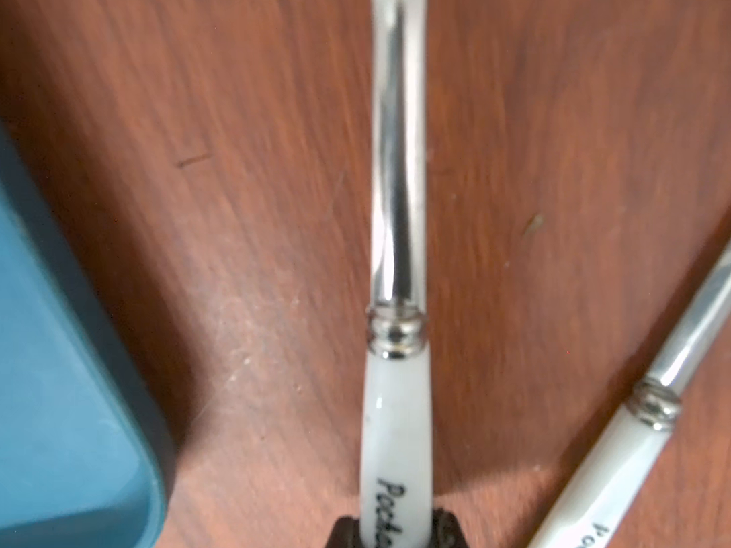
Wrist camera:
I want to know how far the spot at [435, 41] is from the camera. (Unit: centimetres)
6.3 centimetres
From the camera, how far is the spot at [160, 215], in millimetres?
76 millimetres
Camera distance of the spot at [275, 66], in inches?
2.6 inches
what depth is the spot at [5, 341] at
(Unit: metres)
0.086 metres
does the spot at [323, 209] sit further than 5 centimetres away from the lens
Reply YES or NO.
YES
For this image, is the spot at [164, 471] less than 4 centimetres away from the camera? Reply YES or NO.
NO
